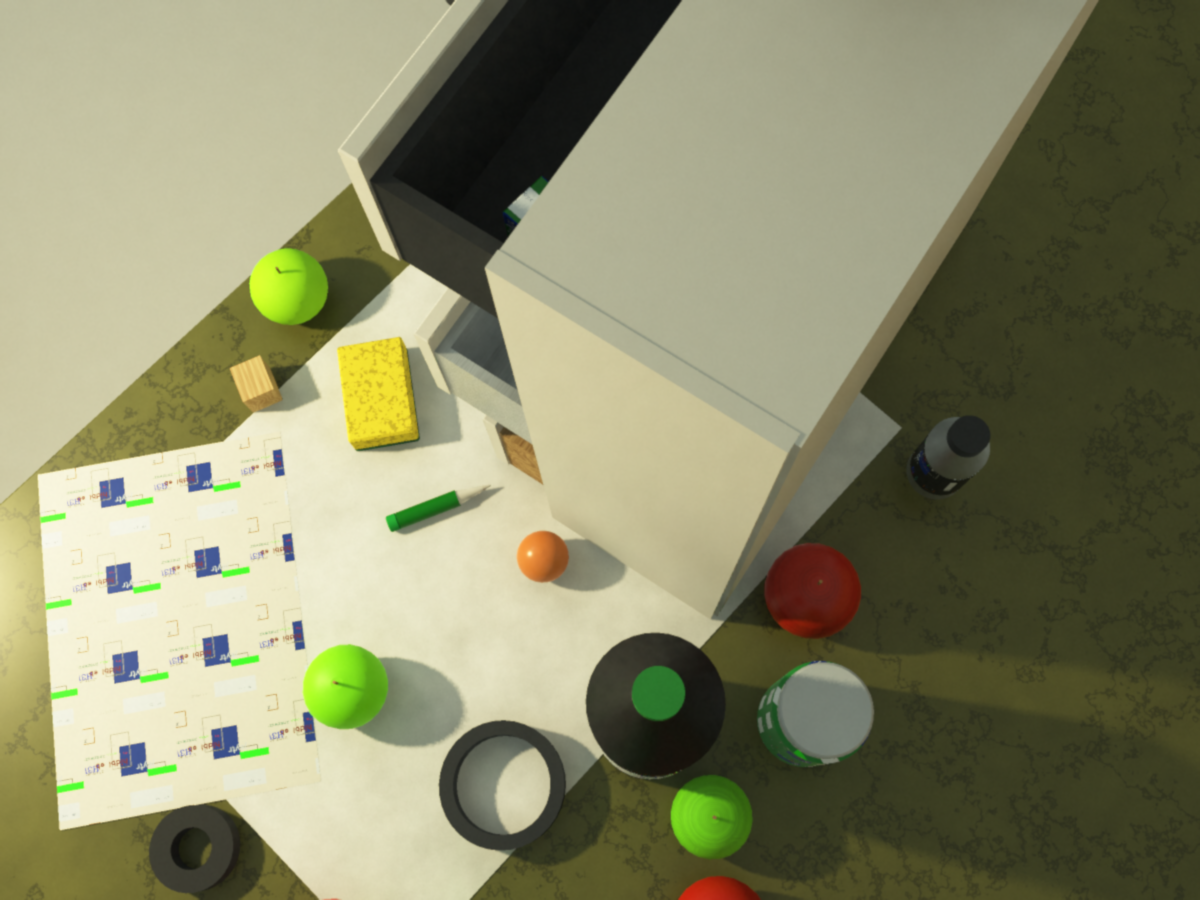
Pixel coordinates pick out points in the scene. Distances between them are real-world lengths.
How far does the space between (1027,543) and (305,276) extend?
2.122 feet

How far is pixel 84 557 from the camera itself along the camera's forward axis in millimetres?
1056

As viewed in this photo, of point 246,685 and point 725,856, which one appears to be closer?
point 725,856

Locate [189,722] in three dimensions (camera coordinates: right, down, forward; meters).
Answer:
(-0.334, 0.221, 1.018)

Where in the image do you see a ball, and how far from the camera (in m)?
(542, 556), 1.005 m

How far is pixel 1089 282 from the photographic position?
110.4 cm

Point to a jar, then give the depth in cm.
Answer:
(815, 715), 87.9 cm

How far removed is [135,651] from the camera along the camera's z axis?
3.393ft

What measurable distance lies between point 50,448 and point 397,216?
1.580 metres

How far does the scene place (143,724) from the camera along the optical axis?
1018 mm

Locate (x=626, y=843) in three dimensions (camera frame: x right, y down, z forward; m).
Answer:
(0.021, 0.310, 0.987)

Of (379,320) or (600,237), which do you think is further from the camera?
(379,320)

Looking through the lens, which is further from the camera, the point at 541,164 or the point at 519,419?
the point at 519,419

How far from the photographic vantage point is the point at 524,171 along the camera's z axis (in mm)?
707

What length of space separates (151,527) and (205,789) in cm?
22.4

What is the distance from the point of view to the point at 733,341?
546mm

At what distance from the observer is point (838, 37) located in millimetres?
585

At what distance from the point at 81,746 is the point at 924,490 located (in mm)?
721

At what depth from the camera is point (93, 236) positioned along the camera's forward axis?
2.101 metres
